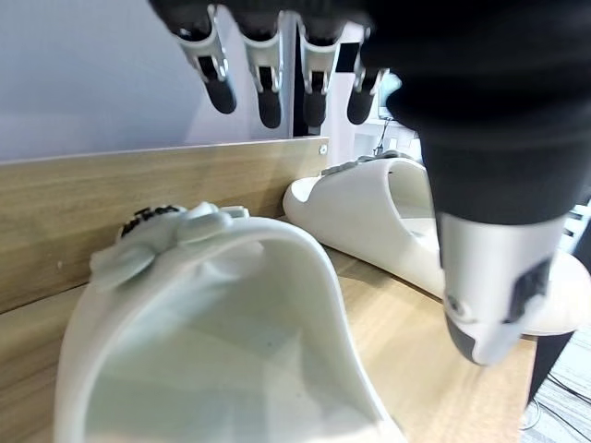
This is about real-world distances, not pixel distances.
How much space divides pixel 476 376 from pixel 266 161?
0.266 metres

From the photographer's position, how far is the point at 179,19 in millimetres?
84

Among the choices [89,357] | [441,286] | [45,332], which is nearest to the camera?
[89,357]

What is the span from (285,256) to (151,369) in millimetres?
84

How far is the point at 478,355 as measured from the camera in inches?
3.60

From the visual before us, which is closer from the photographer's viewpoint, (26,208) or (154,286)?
(154,286)

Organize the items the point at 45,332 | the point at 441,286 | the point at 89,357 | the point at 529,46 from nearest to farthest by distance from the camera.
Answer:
the point at 529,46 < the point at 89,357 < the point at 45,332 < the point at 441,286

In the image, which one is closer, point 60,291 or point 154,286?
point 154,286

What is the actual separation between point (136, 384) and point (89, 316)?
0.063m

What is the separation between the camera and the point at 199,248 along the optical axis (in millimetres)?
87

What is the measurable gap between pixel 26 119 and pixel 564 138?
0.292 meters

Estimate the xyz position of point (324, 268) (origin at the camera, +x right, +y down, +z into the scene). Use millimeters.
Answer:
(10, 13, 122)

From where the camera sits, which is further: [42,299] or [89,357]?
[42,299]

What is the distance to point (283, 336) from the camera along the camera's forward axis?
0.149 m

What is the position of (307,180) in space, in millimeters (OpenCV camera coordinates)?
(8, -75, 374)

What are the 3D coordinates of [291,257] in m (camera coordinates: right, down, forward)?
(-0.004, 0.008, 0.125)

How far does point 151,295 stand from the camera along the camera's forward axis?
77 millimetres

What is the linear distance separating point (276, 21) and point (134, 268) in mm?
89

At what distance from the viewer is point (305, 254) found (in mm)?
120

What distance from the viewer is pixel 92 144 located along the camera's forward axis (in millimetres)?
236

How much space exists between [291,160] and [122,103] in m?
0.175

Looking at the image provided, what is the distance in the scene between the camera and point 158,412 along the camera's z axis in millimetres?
125

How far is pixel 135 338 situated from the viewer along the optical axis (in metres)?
0.141
